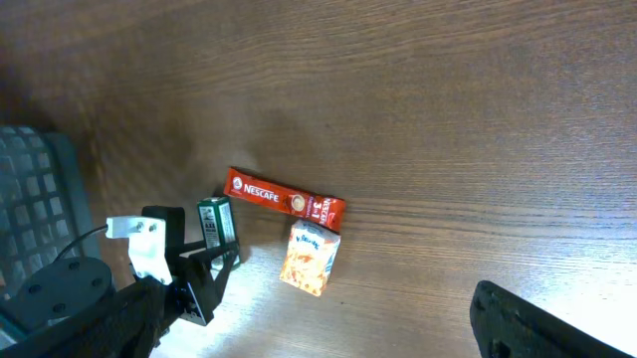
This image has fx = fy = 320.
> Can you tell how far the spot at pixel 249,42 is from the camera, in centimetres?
Approx. 36.2 centimetres.
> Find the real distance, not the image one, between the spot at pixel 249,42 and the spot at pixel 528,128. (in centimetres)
Approx. 29.3 centimetres.
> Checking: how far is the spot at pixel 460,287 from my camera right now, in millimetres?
Approx. 324 millimetres.
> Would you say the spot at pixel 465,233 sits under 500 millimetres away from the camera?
Yes.
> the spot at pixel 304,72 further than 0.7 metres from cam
No.
